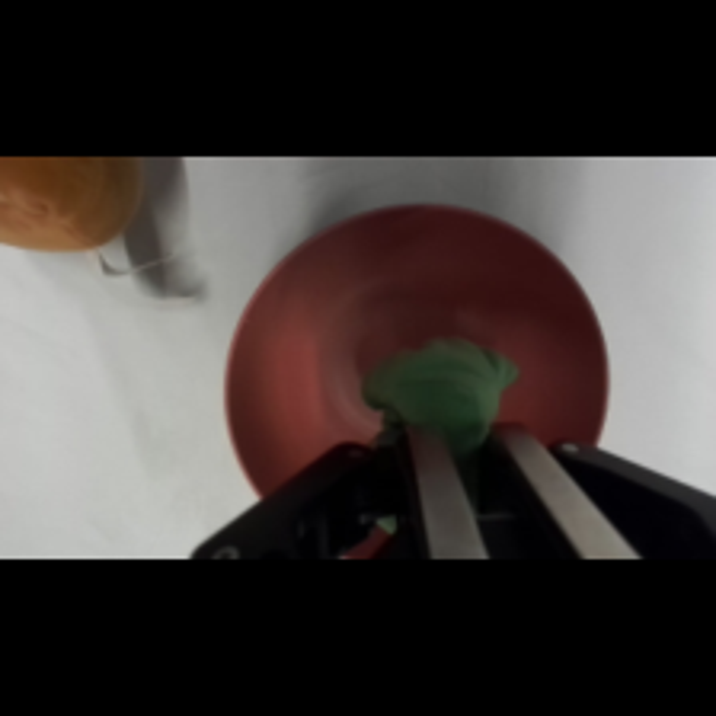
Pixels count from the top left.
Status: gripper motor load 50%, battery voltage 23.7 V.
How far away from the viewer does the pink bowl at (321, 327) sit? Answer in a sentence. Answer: The pink bowl at (321, 327) is at a depth of 212 millimetres.
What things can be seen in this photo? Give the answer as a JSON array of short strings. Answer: ["red bowl", "soft-looking green item", "rounded orange-brown object", "black and silver gripper", "white surface"]
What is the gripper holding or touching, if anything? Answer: A soft-looking green item
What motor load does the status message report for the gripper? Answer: The reported gripper motor load is 50%.
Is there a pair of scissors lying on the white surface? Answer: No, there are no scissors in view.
